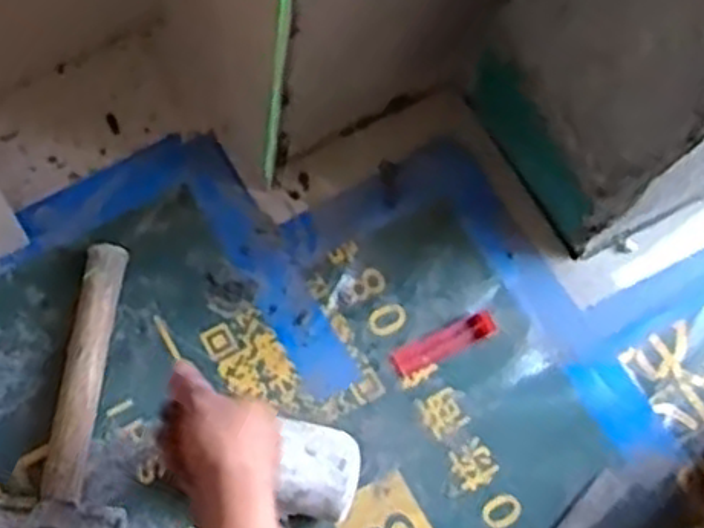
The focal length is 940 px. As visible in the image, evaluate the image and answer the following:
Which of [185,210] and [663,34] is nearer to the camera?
[663,34]

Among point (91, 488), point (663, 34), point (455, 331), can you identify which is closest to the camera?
point (663, 34)

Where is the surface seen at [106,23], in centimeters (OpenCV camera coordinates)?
(-21.6, -21.1, 81.0)

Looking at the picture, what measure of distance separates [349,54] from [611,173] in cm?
21.5

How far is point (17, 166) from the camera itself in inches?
31.14

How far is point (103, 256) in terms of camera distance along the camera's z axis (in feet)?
2.461

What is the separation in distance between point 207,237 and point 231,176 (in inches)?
2.38

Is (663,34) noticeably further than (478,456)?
No

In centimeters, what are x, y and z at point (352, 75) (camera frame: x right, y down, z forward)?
(-0.1, -14.8, 74.6)

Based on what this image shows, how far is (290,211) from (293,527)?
263 millimetres

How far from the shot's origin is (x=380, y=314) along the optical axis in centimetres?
79.3

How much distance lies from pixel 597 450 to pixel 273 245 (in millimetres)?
314

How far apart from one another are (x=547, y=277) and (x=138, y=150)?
369 mm

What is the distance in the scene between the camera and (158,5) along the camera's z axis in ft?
2.694

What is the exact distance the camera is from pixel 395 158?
83.5 centimetres

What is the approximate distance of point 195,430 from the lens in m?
0.576

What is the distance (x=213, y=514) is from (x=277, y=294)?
0.286m

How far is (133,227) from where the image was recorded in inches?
31.44

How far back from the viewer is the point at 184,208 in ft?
2.638

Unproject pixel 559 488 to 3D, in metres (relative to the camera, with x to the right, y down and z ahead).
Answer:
(0.164, 0.182, 0.785)

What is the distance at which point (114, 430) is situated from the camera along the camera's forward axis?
74.1 centimetres

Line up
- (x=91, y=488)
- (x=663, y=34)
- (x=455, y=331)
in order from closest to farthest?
(x=663, y=34), (x=91, y=488), (x=455, y=331)
